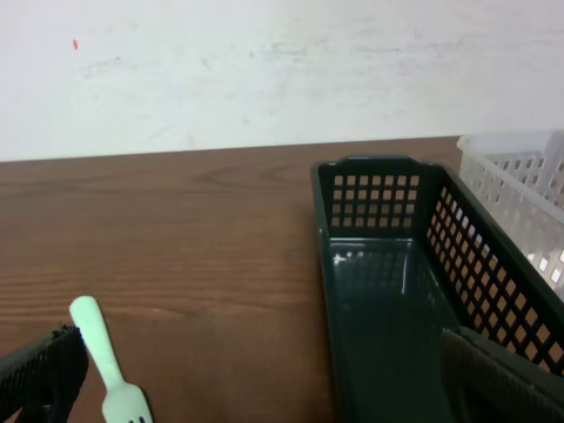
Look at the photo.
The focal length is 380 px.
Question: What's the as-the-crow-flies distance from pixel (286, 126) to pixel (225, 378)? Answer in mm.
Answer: 418

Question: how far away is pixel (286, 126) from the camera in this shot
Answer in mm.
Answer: 599

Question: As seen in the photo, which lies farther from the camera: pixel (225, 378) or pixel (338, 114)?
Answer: pixel (338, 114)

